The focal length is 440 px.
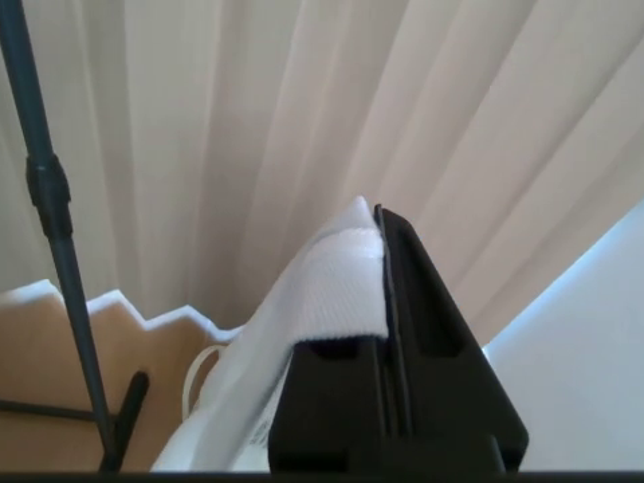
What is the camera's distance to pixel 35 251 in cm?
112.6

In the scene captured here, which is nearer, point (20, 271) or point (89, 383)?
point (89, 383)

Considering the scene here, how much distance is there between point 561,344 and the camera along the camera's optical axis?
1.042m

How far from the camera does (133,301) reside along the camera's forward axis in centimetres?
120.9

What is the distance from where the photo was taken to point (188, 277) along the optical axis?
3.913 ft

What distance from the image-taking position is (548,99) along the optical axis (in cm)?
72.9

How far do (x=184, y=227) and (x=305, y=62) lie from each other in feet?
1.676

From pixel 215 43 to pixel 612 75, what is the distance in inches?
25.90

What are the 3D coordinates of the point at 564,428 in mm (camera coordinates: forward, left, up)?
(980, -562, -434)

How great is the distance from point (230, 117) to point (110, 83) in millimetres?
212

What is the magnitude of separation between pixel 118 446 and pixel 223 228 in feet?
1.805

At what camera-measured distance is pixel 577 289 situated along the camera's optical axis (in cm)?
102.8

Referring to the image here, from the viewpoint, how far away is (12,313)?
1170mm

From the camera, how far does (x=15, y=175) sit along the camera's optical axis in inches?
37.14

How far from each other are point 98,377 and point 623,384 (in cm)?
99.4

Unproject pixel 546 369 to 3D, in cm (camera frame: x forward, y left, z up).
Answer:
(107.0, -56.7, -32.3)

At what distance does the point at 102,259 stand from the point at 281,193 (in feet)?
1.776

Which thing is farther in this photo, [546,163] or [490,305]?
[490,305]

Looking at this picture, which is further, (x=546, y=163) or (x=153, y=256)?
(x=153, y=256)

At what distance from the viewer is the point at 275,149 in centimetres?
84.1

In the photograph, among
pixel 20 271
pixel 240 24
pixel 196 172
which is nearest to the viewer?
pixel 240 24

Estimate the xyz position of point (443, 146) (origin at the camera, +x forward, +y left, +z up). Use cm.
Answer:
(81.3, -23.0, 17.8)

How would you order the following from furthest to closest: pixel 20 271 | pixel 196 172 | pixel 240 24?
pixel 20 271, pixel 196 172, pixel 240 24
